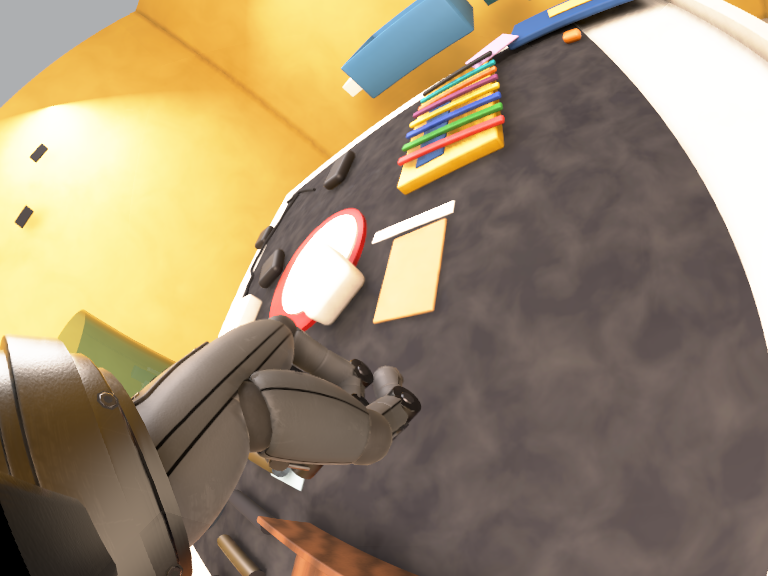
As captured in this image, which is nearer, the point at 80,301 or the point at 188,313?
the point at 80,301

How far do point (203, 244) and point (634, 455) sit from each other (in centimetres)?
188.6

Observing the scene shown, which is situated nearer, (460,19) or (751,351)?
(751,351)

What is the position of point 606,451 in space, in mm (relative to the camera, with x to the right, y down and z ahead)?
(139, 102, 155)

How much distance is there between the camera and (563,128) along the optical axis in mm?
323

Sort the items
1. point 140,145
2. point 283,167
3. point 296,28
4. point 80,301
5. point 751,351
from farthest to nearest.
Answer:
1. point 283,167
2. point 296,28
3. point 140,145
4. point 80,301
5. point 751,351

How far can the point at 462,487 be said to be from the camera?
21.2cm

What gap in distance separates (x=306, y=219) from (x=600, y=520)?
0.84 metres

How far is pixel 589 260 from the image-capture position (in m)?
0.23

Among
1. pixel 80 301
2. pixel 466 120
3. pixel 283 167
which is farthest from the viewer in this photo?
pixel 283 167

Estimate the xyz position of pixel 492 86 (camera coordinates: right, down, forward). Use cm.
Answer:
(17.4, -32.2, 43.9)

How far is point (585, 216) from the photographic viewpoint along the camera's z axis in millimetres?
253

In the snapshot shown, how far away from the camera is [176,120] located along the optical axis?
61.38 inches

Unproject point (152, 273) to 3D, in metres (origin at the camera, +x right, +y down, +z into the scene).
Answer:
(-1.163, -0.073, 1.369)

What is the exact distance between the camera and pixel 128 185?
4.328 ft

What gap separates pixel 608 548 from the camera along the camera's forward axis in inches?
4.63

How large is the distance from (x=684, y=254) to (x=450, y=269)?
23.3 cm

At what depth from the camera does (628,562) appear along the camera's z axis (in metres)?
0.10

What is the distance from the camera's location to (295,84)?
1.90 meters

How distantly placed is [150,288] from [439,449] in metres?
1.64

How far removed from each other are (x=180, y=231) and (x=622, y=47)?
1.89m

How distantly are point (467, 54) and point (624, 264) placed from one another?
6.182ft

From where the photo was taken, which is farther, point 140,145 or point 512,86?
point 140,145
